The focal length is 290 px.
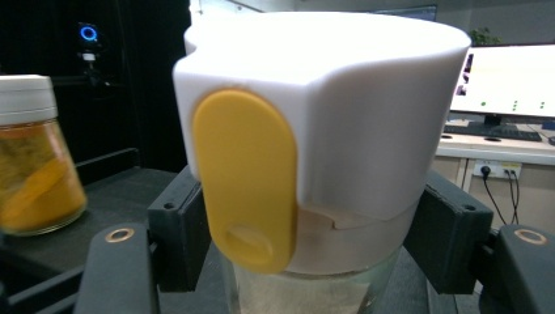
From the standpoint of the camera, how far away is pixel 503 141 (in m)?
1.22

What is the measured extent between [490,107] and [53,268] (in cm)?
179.0

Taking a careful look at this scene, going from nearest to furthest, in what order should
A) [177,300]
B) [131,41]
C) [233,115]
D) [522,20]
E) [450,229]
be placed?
1. [233,115]
2. [450,229]
3. [177,300]
4. [131,41]
5. [522,20]

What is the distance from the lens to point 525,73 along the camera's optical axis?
4.362 ft

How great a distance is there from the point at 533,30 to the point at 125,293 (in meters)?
5.74

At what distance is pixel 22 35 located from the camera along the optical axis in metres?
1.09

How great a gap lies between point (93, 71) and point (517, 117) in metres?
1.99

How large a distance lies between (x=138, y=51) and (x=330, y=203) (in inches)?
58.16

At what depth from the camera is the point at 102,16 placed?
120.2cm

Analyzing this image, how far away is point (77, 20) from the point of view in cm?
120.8

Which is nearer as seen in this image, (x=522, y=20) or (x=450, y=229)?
(x=450, y=229)

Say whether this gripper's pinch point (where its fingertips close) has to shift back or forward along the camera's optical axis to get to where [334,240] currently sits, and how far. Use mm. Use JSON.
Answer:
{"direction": "back", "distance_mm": 45}

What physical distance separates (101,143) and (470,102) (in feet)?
6.20

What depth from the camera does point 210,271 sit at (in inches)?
7.55

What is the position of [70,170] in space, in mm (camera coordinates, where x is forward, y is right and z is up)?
(240, -176, -12)

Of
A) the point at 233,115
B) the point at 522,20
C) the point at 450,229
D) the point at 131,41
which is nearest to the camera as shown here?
the point at 233,115

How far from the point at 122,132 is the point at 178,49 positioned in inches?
19.25

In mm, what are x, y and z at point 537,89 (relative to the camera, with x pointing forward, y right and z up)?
(1324, 1218, 315)

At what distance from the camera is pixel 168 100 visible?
53.28 inches

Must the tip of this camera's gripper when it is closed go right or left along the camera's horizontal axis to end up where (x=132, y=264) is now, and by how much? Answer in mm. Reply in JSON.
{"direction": "left", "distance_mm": 40}

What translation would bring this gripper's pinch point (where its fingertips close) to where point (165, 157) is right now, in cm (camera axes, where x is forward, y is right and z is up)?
(133.2, -57.6, 0.2)

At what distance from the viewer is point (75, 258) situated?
0.21 meters

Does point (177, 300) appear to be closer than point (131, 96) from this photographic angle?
Yes

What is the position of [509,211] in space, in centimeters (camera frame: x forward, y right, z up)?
(123.0, 101.3, -23.8)

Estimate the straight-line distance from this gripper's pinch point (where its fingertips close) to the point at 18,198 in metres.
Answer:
0.23

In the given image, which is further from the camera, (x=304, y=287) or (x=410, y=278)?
(x=410, y=278)

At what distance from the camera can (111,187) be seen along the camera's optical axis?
321mm
